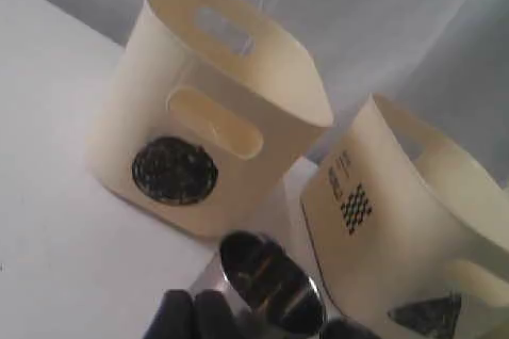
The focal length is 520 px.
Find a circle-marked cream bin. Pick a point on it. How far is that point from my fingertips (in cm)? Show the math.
Where the fingertips would meet: at (192, 328), depth ~ 12.0 cm
Circle-marked cream bin: at (202, 154), depth ~ 41.2 cm
Ahead = object depth - fingertip depth = 41.2 - 12.0 = 29.2 cm
Right of the fingertips ~ 1.2 cm
Down from the fingertips ~ -5.9 cm
Distance = sqrt(ahead**2 + right**2 + down**2) = sqrt(29.2**2 + 1.2**2 + (-5.9)**2) = 29.8 cm
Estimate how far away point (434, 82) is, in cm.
74.3
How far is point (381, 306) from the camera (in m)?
0.48
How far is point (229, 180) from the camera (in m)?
0.43
